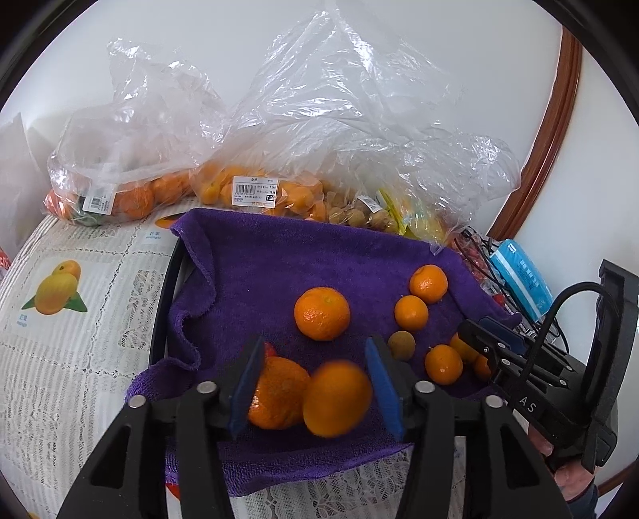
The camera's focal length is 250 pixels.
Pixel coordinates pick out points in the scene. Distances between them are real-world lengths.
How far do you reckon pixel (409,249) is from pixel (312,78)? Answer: 23 centimetres
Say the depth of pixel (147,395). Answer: 9 centimetres
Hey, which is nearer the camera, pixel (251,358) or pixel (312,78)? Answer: Pixel (251,358)
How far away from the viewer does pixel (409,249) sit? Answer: 29 centimetres
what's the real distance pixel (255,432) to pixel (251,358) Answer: 7 centimetres
